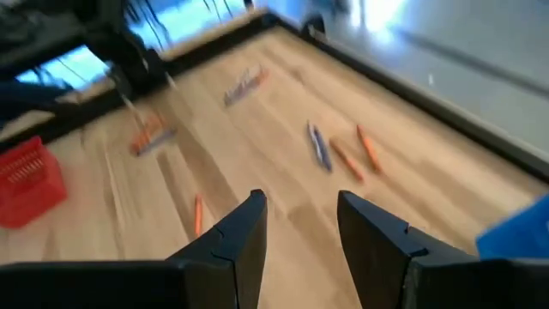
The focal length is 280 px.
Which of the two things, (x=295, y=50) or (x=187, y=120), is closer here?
(x=187, y=120)

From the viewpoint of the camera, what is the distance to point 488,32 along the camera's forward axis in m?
1.952

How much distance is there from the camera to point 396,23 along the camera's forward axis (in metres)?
2.259

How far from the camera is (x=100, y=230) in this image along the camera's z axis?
16.94 inches

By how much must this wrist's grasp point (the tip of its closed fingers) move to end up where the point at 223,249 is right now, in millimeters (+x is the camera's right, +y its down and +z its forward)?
(-23, 3, -48)

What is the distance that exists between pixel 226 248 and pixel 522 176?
43.1 centimetres

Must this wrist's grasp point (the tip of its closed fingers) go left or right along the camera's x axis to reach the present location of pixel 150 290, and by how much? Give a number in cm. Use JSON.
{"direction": "left", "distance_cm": 2.7}

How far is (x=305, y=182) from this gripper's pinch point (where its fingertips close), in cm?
30.4

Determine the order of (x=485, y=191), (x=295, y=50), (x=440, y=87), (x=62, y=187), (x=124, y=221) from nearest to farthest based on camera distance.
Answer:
1. (x=485, y=191)
2. (x=124, y=221)
3. (x=62, y=187)
4. (x=295, y=50)
5. (x=440, y=87)

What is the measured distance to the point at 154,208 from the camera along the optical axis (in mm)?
438

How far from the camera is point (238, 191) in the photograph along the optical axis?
0.425 meters

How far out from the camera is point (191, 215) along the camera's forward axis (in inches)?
16.36

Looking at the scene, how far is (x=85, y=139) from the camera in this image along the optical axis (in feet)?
1.941

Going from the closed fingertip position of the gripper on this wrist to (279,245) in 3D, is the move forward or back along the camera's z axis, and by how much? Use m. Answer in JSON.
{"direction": "forward", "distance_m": 0.249}

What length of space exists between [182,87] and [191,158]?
235mm

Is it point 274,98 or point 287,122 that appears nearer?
point 287,122

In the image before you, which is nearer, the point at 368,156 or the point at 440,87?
the point at 368,156

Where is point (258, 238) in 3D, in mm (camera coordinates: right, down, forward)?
(-6, 25, 82)

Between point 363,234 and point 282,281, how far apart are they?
0.921 feet

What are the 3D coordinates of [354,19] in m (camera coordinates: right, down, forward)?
(0.651, -1.179, 2.422)

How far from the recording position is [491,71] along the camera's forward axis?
1.721 m

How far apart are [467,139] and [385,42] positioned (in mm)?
1983

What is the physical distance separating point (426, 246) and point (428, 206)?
1.079 feet

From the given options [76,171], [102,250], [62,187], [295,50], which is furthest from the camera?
[295,50]

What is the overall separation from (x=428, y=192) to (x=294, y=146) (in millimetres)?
206

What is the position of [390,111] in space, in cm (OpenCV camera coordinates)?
(18.5, -7.2, 46.6)

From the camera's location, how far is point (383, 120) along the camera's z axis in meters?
0.456
